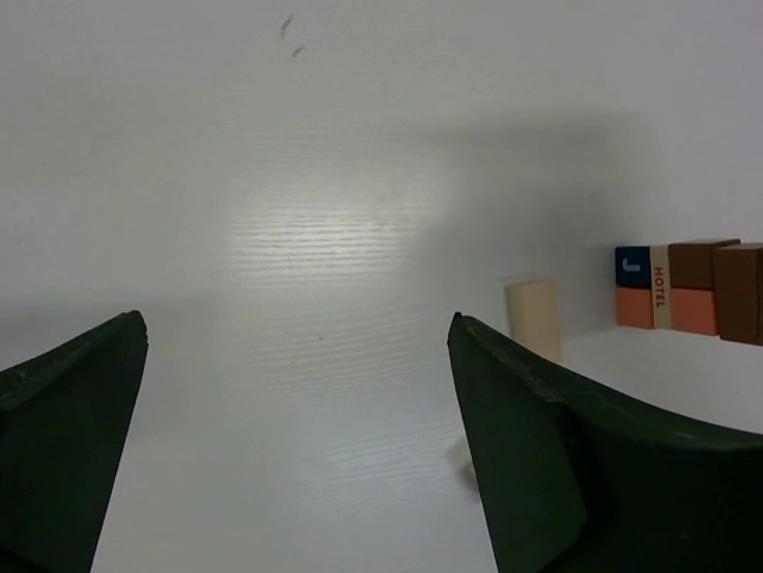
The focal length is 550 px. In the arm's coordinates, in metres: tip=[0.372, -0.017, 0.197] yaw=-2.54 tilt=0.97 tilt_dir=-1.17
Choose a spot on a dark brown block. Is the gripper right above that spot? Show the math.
Dark brown block: pixel (689, 257)
Where the gripper would land: (217, 311)
Offset right in the image: about 0.304 m
Offset up in the image: about 0.033 m
Image right, in the arm's axes = (cos(yaw), sin(yaw)) = (cos(-2.54), sin(-2.54)) = (-0.824, -0.566)
Image up, in the arm's axes = (-sin(yaw), cos(yaw)) = (0.566, -0.824)
Move = offset right * image right + offset up * image up = 0.304 * (-0.824, -0.566) + 0.033 * (0.566, -0.824) = (-0.232, -0.199) m
New position = tip + move = (0.372, -0.017) + (-0.232, -0.199) = (0.140, -0.216) m
Length of the move = sqrt((-0.232)^2 + (-0.199)^2) = 0.306 m
Lined up (within 0.02 m)? 0.306 >= 0.02, so no
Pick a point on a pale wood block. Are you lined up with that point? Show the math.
Pale wood block: pixel (534, 317)
Where the gripper would land: (217, 311)
Offset right in the image: about 0.217 m
Offset up in the image: about -0.007 m
Image right, in the arm's axes = (cos(yaw), sin(yaw)) = (cos(-2.54), sin(-2.54)) = (-0.824, -0.566)
Image up, in the arm's axes = (-sin(yaw), cos(yaw)) = (0.566, -0.824)
Move = offset right * image right + offset up * image up = 0.217 * (-0.824, -0.566) + (-0.007) * (0.566, -0.824) = (-0.183, -0.117) m
New position = tip + move = (0.372, -0.017) + (-0.183, -0.117) = (0.189, -0.134) m
Length of the move = sqrt((-0.183)^2 + (-0.117)^2) = 0.217 m
Lined up (within 0.02 m)? 0.217 >= 0.02, so no
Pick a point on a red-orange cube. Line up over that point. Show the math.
Red-orange cube: pixel (633, 300)
Where the gripper would land: (217, 311)
Offset right in the image: about 0.306 m
Offset up in the image: about 0.004 m
Image right, in the arm's axes = (cos(yaw), sin(yaw)) = (cos(-2.54), sin(-2.54)) = (-0.824, -0.566)
Image up, in the arm's axes = (-sin(yaw), cos(yaw)) = (0.566, -0.824)
Move = offset right * image right + offset up * image up = 0.306 * (-0.824, -0.566) + 0.004 * (0.566, -0.824) = (-0.250, -0.176) m
New position = tip + move = (0.372, -0.017) + (-0.250, -0.176) = (0.122, -0.193) m
Length of the move = sqrt((-0.250)^2 + (-0.176)^2) = 0.306 m
Lined up already (within 0.02 m)? 0.306 >= 0.02, so no
